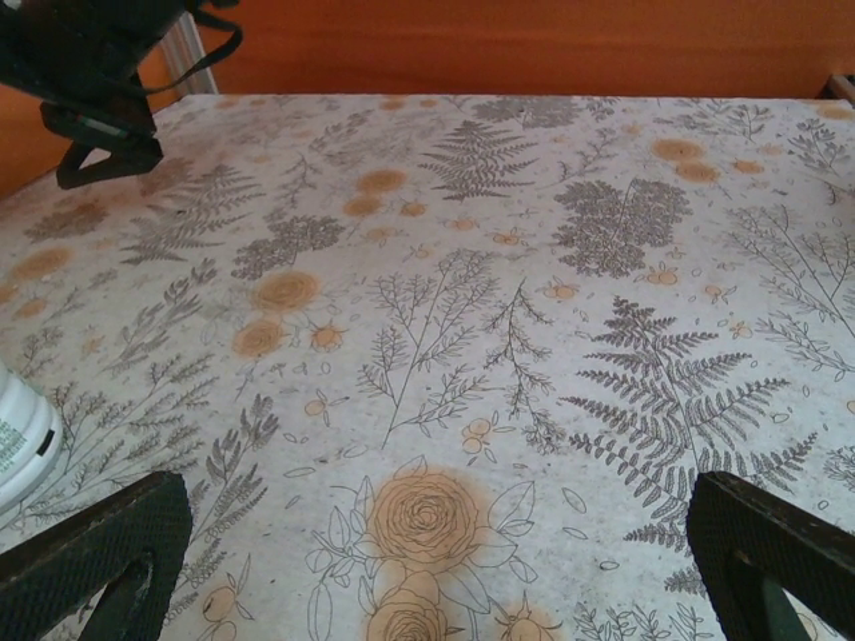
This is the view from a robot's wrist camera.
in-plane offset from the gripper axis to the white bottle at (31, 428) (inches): left by 6.6 and down by 2.5
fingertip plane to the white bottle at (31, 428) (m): 0.100
